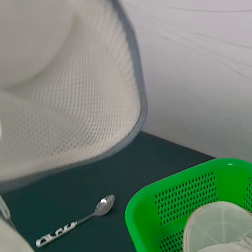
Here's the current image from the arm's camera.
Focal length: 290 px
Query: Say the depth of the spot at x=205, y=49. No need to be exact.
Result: 0.66 meters
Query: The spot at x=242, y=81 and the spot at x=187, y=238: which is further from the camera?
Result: the spot at x=242, y=81
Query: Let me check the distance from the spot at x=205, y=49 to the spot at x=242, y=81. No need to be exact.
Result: 0.11 meters
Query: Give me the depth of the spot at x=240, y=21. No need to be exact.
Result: 0.57 meters
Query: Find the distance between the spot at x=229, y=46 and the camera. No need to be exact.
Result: 0.61 meters
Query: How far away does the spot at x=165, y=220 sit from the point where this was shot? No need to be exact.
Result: 0.57 meters
